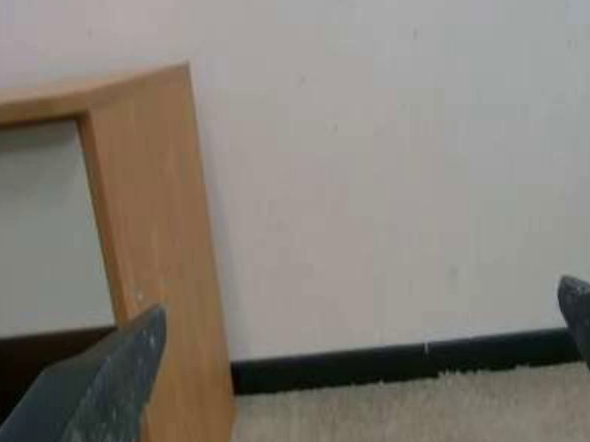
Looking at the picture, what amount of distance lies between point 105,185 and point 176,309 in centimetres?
18.5

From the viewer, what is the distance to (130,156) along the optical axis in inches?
19.97

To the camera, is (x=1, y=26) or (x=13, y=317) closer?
(x=13, y=317)

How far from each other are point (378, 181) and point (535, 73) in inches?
10.98

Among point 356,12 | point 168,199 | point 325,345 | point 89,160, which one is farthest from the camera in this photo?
point 325,345

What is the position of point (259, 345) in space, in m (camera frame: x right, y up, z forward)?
(-0.065, -0.175, 0.906)

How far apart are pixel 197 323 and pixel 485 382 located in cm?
52.9

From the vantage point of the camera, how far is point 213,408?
2.352 ft

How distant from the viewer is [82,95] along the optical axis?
42.4cm

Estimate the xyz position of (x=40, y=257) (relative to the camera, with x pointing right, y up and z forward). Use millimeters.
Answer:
(-239, -27, 473)

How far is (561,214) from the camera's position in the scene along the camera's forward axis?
32.12 inches

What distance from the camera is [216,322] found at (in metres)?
0.773

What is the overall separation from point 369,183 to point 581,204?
0.370 metres

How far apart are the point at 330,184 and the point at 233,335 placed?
28.1cm

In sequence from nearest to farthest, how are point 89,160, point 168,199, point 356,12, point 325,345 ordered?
point 89,160
point 168,199
point 356,12
point 325,345

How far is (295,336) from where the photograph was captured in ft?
2.947

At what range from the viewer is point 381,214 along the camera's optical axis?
83.0 centimetres

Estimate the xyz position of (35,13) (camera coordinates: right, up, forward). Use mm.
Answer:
(-391, 235, 774)

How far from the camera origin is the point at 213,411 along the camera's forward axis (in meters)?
0.716

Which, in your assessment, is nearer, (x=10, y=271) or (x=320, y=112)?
(x=10, y=271)

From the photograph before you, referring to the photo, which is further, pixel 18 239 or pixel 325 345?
pixel 325 345

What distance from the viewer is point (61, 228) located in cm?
46.3

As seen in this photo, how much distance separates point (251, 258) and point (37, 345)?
1.225ft
